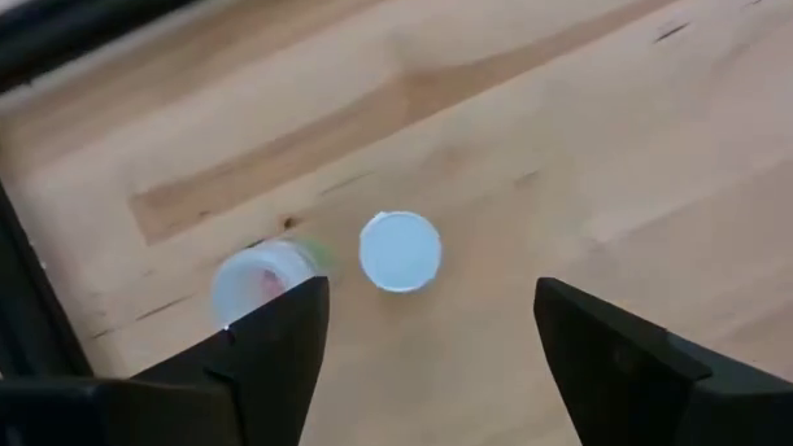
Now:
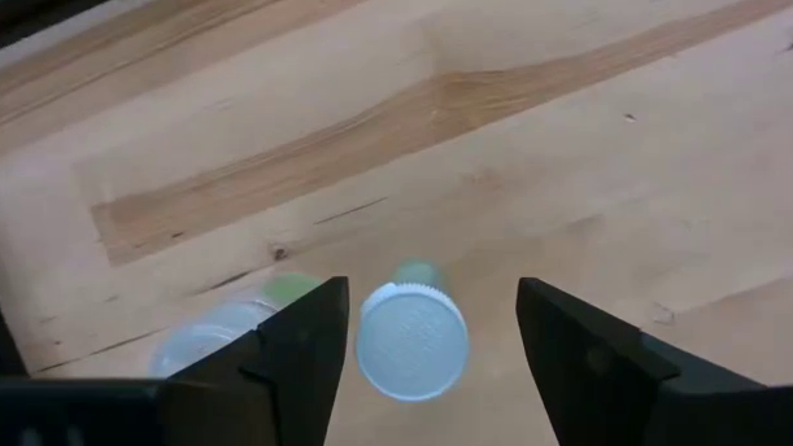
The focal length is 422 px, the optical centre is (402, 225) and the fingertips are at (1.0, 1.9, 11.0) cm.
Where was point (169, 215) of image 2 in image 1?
[196, 198]
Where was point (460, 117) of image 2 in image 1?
[423, 105]
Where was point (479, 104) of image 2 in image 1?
[438, 93]
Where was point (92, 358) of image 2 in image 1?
[135, 324]
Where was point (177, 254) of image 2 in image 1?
[203, 230]
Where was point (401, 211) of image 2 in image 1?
[384, 181]
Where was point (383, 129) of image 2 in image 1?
[364, 117]
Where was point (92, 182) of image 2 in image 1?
[129, 177]
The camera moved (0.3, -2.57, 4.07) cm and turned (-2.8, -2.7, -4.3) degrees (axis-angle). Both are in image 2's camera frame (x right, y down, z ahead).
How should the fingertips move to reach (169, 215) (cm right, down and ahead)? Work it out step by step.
Match in image 1: (196, 198)
Lens distortion: small
With the camera's turn undone = (196, 198) rotated by (2.8, 2.7, 4.3) degrees = (222, 164)
Parallax in x = 222 − 169 = 53 px
Pixels from centre = 222 − 402 = -180 px
Depth = (focal length × move right − pixels from centre × move ahead) ÷ parallax = (422 × 0.3 − (-180) × 4.07) ÷ 53 = (126.6 − (-732.6)) ÷ 53 = 859.2 ÷ 53 = 16.2 cm
Right of the camera = (x − centre x) × depth ÷ focal length = (169 − 402) × 16.2 ÷ 422 = -8.9 cm
Down from the camera = (y − centre y) × depth ÷ focal length = (215 − 225) × 16.2 ÷ 422 = -0.4 cm
Offset = (right, down, depth) − fingertips = (-8.9, -0.4, 16.2) − (1.0, 1.9, 11.0) = (-9.9, -2.3, 5.2) cm
Between the fingers? no
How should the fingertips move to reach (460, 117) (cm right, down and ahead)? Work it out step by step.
Match in image 1: (423, 105)
Lens distortion: small
With the camera's turn undone = (423, 105) rotated by (2.8, 2.7, 4.3) degrees = (453, 85)
Parallax in y = 85 − 117 = -32 px
Pixels from centre = 85 − 225 = -140 px
Depth = (focal length × move down − pixels from centre × move ahead) ÷ parallax = (422 × (-2.57) − (-140) × 4.07) ÷ (-32) = (-1084.54 − (-569.8)) ÷ (-32) = -514.74 ÷ (-32) = 16.1 cm
Right of the camera = (x − centre x) × depth ÷ focal length = (460 − 402) × 16.1 ÷ 422 = 2.2 cm
Down from the camera = (y − centre y) × depth ÷ focal length = (117 − 225) × 16.1 ÷ 422 = -4.1 cm
Offset = (right, down, depth) − fingertips = (2.2, -4.1, 16.1) − (1.0, 1.9, 11.0) = (1.2, -6.0, 5.1) cm
Between the fingers? no
